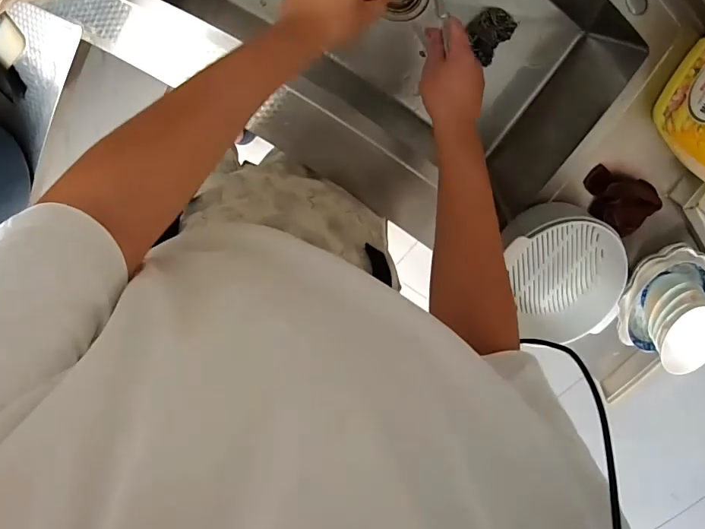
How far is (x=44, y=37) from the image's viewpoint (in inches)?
20.48

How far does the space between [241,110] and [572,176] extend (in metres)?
0.499

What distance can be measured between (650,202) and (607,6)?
287mm

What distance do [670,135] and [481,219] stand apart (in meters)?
0.335

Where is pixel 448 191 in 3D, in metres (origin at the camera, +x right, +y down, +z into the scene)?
(0.108, -0.080, 0.510)

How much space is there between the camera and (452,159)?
502mm

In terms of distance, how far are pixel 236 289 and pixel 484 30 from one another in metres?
0.615

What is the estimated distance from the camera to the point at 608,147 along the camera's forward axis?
0.610 m

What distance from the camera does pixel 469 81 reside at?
0.489m

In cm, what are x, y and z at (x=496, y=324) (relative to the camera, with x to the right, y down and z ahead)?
(15.4, 6.1, 47.6)

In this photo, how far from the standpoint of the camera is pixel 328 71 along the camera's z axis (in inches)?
28.17

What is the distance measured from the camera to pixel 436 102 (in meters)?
0.504

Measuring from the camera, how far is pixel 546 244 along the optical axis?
26.66 inches

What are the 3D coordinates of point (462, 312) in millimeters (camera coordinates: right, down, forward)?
(116, 49, 481)

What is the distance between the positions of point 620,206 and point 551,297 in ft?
0.614

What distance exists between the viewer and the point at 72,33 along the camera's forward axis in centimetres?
52.1

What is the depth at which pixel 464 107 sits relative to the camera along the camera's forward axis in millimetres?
492
